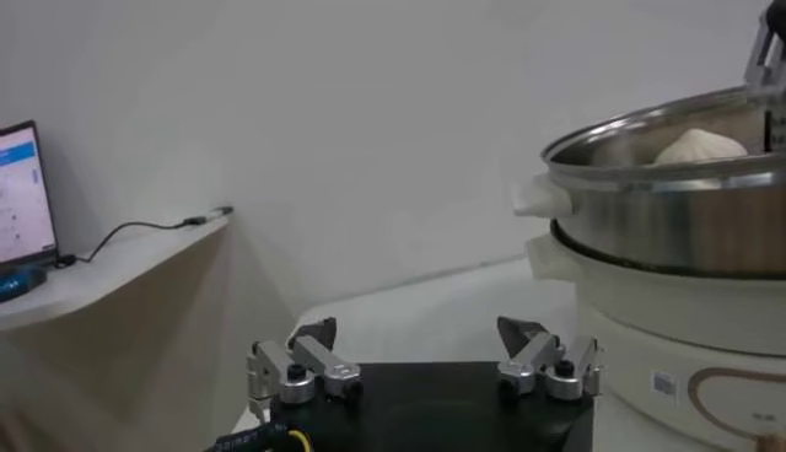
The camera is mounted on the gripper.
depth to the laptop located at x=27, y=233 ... 0.705 m.
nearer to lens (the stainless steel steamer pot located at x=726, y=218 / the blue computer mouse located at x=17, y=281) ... The stainless steel steamer pot.
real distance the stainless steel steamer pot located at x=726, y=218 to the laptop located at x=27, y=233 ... 0.966 m.
